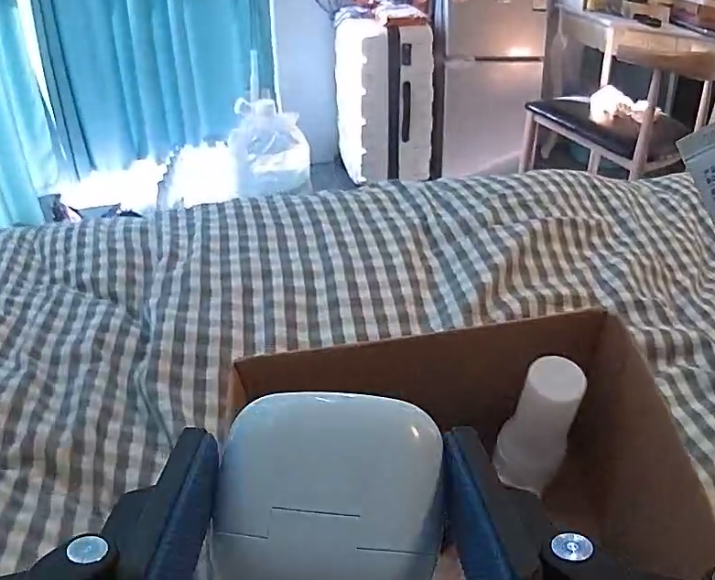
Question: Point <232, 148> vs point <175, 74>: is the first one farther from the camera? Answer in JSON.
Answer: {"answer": false}

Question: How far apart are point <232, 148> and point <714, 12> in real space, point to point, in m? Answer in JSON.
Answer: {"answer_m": 1.98}

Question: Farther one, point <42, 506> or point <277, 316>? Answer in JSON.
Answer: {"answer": "point <277, 316>"}

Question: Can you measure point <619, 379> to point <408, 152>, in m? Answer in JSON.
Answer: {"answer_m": 1.72}

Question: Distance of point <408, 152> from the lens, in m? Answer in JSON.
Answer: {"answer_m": 1.93}

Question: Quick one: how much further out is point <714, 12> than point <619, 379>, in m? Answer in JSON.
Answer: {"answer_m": 1.46}

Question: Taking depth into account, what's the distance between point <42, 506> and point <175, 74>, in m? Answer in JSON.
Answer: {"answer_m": 2.10}

